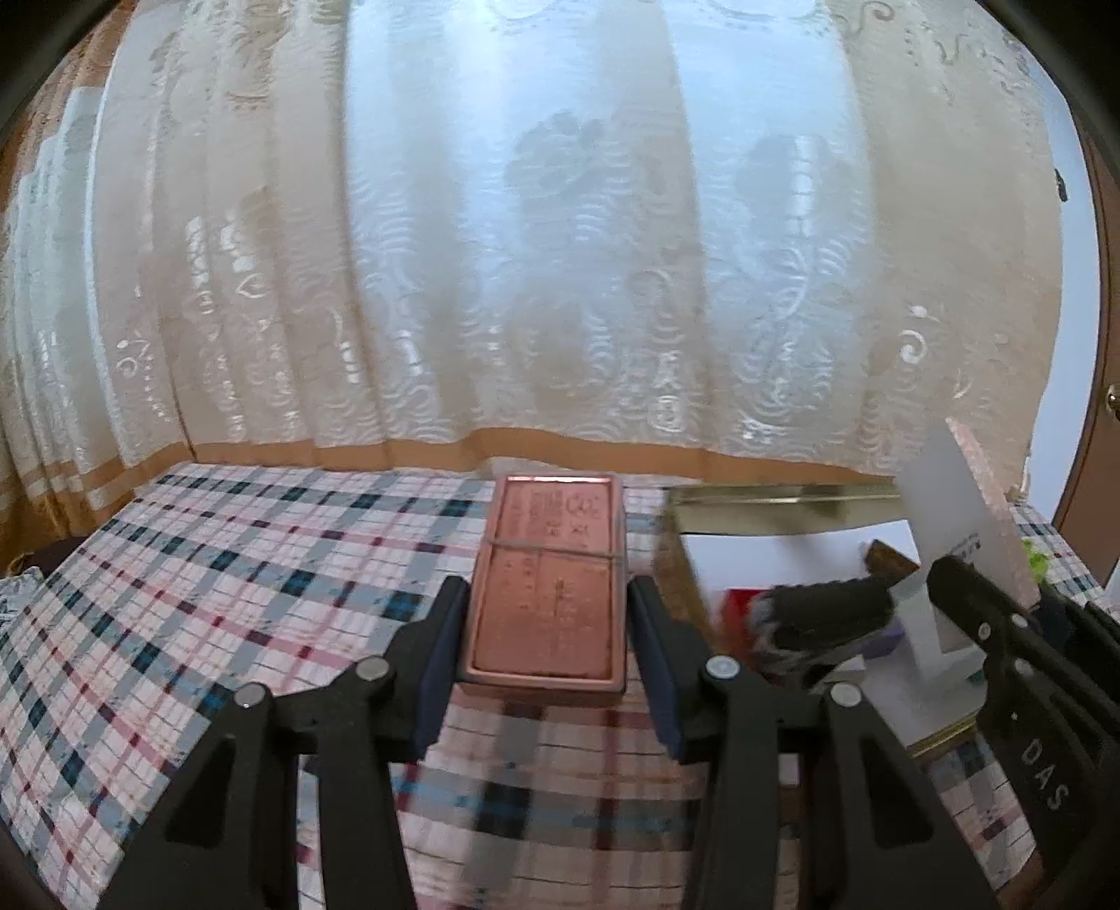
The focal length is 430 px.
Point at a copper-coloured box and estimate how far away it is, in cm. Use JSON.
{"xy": [546, 620], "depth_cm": 10.6}
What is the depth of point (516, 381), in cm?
35.3
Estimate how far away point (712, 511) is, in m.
0.267
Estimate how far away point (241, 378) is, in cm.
35.6
